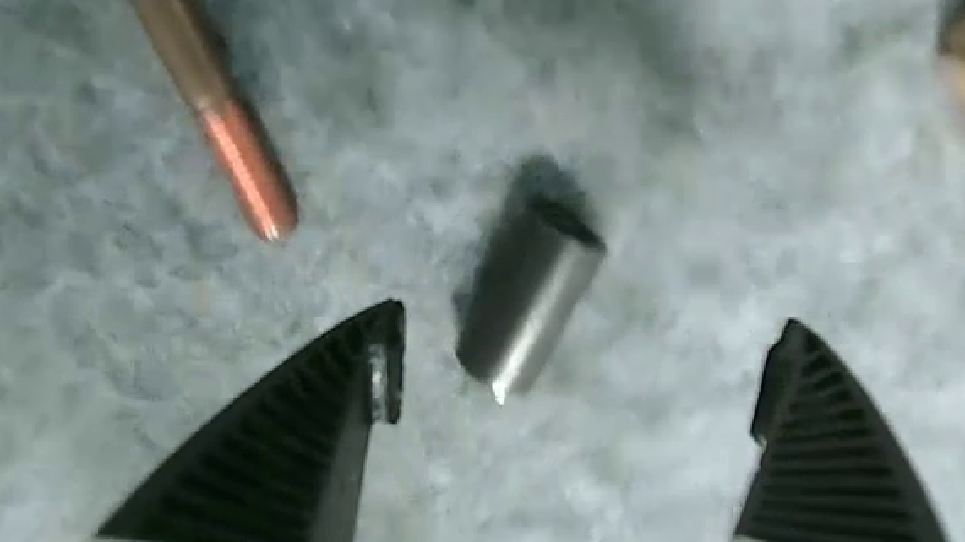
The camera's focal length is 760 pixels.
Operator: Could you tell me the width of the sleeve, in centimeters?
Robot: 2.0 cm.
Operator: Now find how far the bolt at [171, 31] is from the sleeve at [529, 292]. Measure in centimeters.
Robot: 7.9 cm.
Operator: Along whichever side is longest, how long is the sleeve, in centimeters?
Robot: 3.8 cm.
